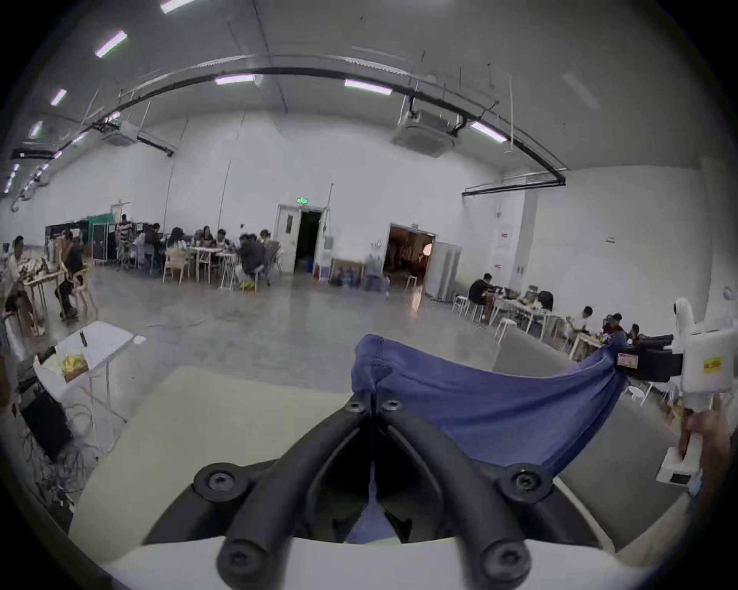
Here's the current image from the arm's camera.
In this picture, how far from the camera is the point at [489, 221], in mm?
6912 millimetres
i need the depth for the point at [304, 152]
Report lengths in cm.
540.9 centimetres
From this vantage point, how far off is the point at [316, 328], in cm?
309.3 centimetres
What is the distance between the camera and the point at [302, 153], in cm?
540.4 centimetres
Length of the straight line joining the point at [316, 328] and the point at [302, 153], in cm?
537.4 centimetres
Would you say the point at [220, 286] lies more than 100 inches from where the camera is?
yes
